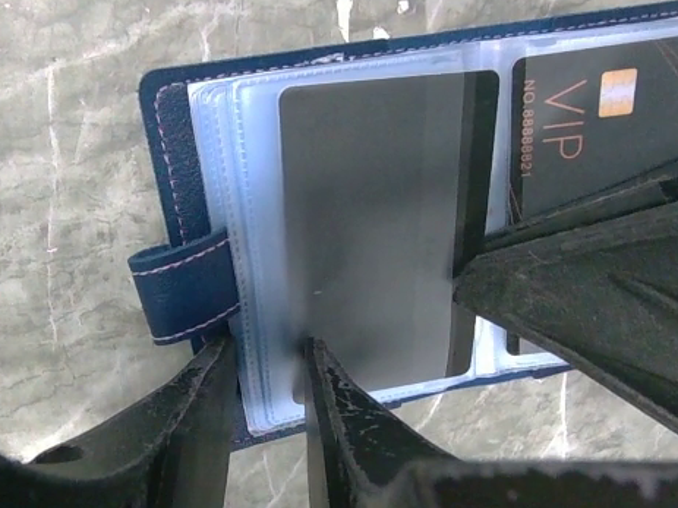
Tell me the distance from the viewpoint to the point at (x=100, y=76).
12.1 cm
What depth would a depth sensor at the camera report for the point at (x=289, y=379)?
15.5 cm
At what distance from the camera does the point at (x=31, y=359) appear?
13.5 cm
For the point at (x=602, y=177) and the point at (x=511, y=393), whose distance to the camera is larger?
the point at (x=511, y=393)
Give me the depth of the point at (x=483, y=456).
19.9 cm
